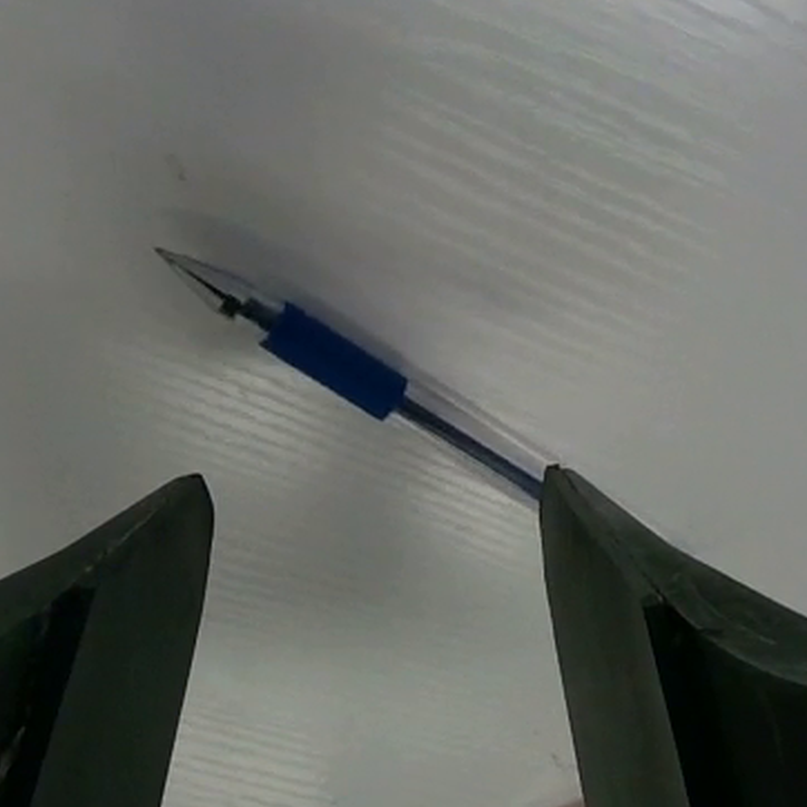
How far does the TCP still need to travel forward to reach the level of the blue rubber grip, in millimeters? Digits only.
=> 36
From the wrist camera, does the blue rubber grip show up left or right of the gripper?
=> left
